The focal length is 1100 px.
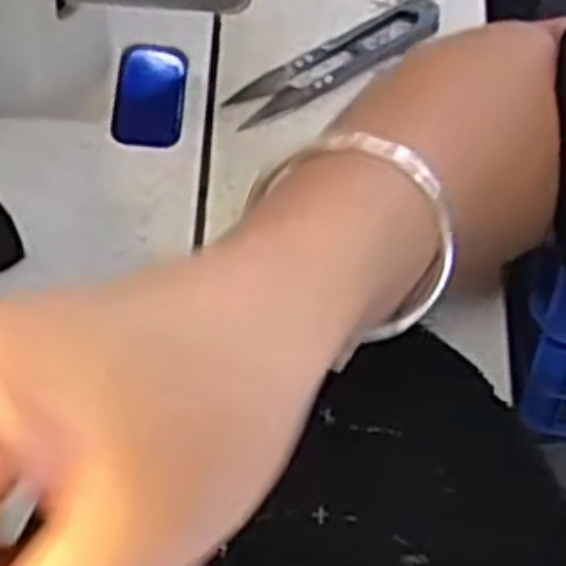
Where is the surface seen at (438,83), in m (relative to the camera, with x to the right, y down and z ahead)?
(0.050, -0.064, 0.352)

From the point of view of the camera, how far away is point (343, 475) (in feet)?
1.086

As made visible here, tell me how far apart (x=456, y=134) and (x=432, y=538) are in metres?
0.126

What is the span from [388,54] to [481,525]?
0.227m

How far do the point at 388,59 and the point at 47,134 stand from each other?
0.147m

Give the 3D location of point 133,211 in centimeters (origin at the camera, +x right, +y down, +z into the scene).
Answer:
(-5.9, -2.8, 44.0)

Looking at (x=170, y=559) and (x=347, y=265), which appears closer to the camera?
(x=170, y=559)

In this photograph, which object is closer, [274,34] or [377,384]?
[377,384]

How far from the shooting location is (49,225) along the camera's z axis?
43.2cm

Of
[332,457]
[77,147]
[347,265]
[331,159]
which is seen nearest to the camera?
[347,265]

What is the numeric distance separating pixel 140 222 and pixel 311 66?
0.104m

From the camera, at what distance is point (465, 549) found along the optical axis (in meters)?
0.321

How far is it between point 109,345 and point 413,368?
0.172m

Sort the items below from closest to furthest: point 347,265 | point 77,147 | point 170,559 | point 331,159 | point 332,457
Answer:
point 170,559 < point 347,265 < point 331,159 < point 332,457 < point 77,147

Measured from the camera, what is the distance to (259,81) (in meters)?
0.472

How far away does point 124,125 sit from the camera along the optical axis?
459 mm

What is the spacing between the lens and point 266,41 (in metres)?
0.482

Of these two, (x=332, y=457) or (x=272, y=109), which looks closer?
(x=332, y=457)

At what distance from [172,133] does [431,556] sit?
21.7 cm

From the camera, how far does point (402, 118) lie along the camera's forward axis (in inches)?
13.74

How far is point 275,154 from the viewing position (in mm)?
456

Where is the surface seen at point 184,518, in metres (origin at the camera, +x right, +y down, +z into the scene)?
(-0.017, 0.041, 0.194)

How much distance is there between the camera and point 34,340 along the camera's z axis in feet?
0.636
